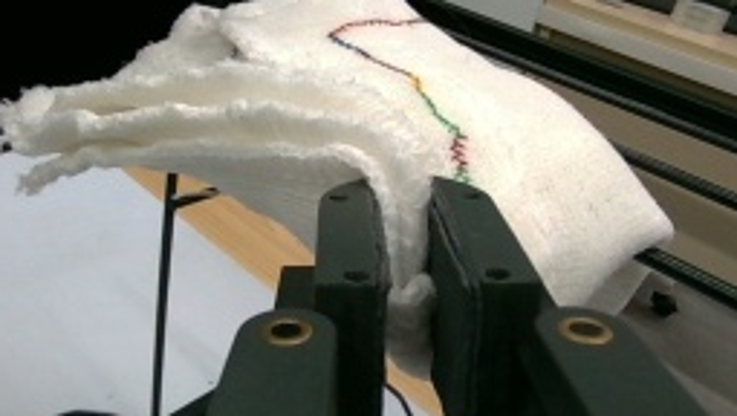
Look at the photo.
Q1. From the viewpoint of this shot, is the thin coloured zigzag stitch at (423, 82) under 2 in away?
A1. No

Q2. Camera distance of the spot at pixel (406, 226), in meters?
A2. Around 0.11 m

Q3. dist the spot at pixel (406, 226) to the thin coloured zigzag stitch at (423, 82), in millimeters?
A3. Around 46 mm

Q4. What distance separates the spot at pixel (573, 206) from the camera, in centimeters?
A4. Around 10 cm

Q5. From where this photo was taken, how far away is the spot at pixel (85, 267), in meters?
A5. Around 0.48 m

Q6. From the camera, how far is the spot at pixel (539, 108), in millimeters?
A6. Around 124 mm

